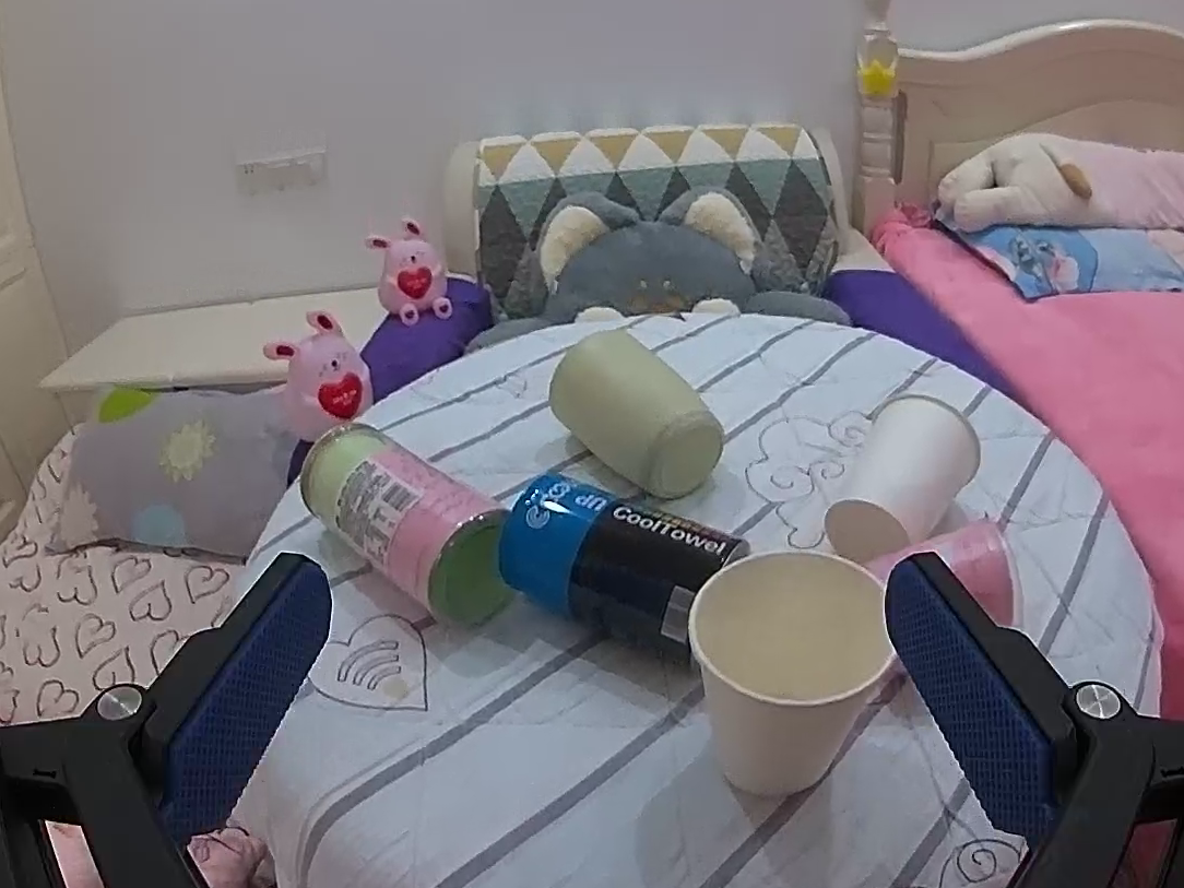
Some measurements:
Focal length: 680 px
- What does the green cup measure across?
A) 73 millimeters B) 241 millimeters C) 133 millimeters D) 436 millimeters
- A) 73 millimeters
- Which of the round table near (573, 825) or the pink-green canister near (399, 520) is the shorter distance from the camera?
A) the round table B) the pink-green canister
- A) the round table
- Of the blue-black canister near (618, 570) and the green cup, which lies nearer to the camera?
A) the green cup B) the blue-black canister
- B) the blue-black canister
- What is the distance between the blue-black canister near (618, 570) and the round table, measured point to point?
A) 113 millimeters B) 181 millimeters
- A) 113 millimeters
